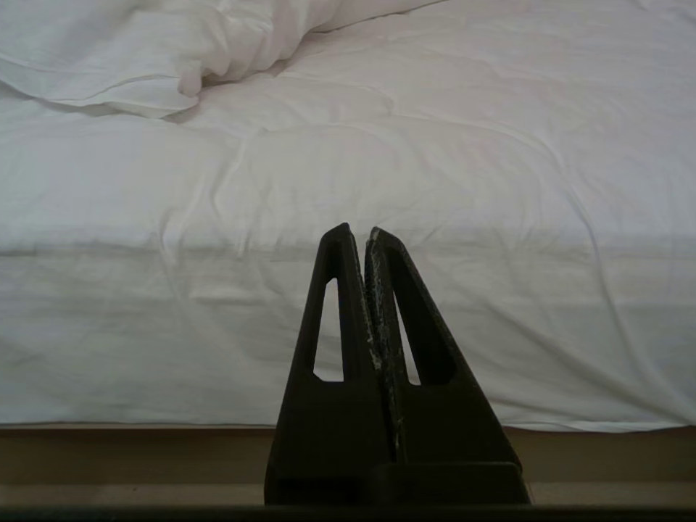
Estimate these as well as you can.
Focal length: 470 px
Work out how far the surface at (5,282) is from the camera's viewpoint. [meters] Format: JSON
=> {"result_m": 0.407}
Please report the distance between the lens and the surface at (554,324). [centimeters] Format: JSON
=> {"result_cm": 42.3}
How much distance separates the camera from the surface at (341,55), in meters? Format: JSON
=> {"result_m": 0.689}
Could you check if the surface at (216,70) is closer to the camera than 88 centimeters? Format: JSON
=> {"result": true}
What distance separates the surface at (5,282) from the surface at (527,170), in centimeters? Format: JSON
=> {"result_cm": 47.8}
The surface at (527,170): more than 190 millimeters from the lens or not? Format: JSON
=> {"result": true}
